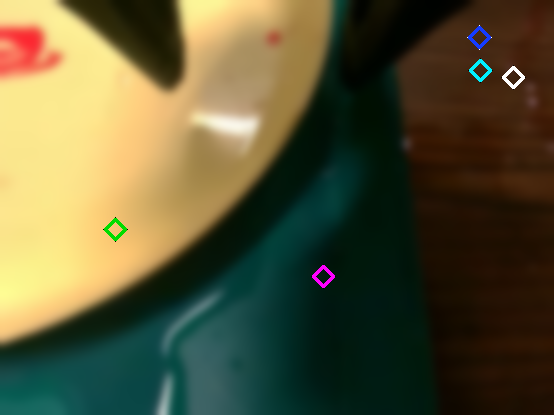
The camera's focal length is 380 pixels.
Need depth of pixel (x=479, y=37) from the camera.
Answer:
12.3 centimetres
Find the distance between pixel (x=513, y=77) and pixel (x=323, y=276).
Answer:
8.6 centimetres
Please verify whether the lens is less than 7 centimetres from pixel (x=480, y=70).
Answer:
No
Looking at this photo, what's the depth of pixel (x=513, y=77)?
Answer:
11.6 centimetres
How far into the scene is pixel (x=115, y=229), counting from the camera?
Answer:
9.5 centimetres
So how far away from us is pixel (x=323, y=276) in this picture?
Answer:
9.1 centimetres
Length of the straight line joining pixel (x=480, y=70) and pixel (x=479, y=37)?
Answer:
1.4 centimetres
